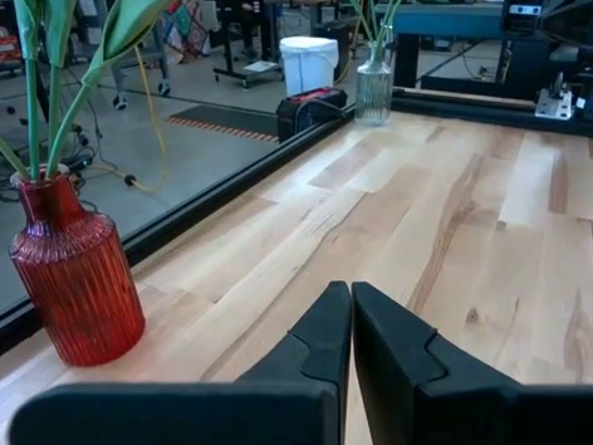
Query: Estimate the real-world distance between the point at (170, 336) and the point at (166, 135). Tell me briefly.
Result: 309.1 centimetres or so.
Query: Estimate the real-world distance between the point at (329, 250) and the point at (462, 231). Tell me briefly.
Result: 13.5 centimetres or so.
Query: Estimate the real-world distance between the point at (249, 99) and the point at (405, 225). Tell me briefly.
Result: 370.7 centimetres or so.
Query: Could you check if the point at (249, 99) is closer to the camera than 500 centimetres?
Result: Yep
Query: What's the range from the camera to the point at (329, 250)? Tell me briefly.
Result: Its depth is about 37.6 centimetres.
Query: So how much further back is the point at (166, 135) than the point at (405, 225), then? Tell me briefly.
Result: Estimated 274.7 centimetres.
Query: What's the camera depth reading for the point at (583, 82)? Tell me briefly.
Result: I'd estimate 59.8 centimetres.
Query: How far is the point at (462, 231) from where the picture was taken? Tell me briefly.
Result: 39.2 centimetres or so.
